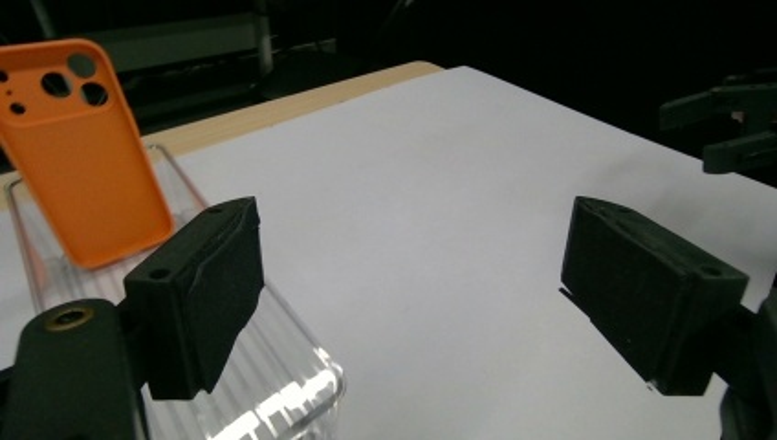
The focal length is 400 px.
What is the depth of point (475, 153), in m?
0.487
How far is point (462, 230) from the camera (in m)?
0.379
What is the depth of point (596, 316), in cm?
9.1
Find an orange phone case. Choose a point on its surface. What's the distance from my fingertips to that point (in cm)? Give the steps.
Where the fingertips would meet: pixel (423, 227), depth: about 11.2 cm
Orange phone case: pixel (72, 142), depth: about 27.6 cm
Forward = object depth - fingertip depth = 27.6 - 11.2 = 16.4 cm
Right of the fingertips: about -23.1 cm
Down from the fingertips: about -5.7 cm
Straight-line distance = sqrt(forward^2 + right^2 + down^2) = sqrt(16.4^2 + (-23.1)^2 + (-5.7)^2) = 28.9 cm
